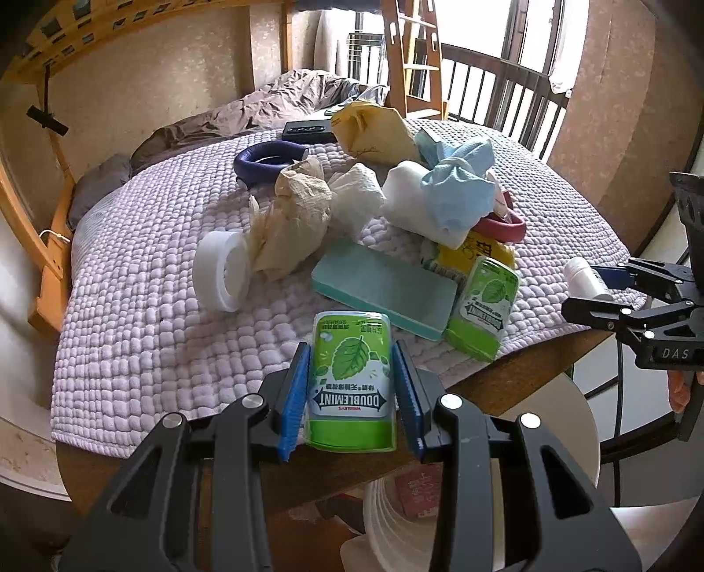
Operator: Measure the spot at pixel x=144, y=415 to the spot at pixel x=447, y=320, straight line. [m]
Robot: 0.207 m
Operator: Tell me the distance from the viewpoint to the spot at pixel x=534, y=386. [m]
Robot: 0.152 m
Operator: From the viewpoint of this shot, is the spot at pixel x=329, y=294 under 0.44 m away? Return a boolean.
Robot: true
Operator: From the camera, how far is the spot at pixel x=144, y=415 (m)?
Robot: 0.123 m
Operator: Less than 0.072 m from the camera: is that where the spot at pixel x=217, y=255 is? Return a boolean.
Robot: false
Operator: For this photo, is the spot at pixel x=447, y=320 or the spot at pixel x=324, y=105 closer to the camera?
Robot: the spot at pixel x=447, y=320
